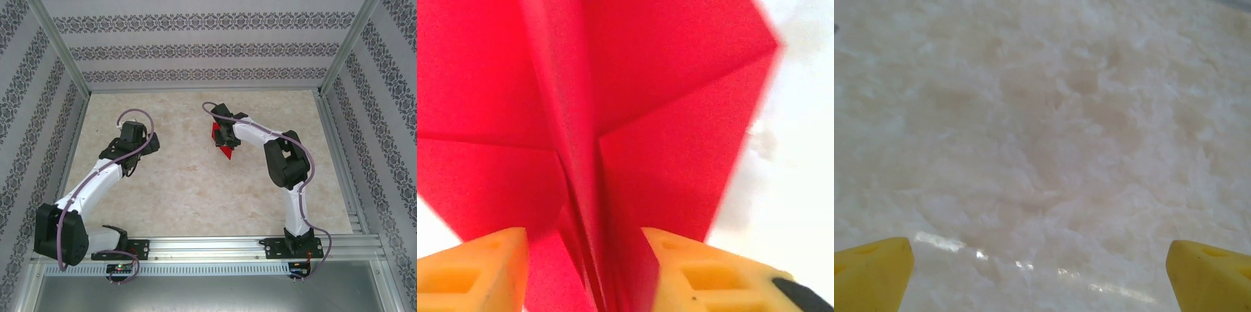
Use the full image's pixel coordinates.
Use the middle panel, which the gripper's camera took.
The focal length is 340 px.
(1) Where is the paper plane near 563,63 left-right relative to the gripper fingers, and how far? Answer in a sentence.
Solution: It's 5 mm left.
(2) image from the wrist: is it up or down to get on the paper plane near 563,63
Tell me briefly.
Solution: Looks like up.
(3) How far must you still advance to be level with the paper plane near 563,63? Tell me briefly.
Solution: 18 mm forward.
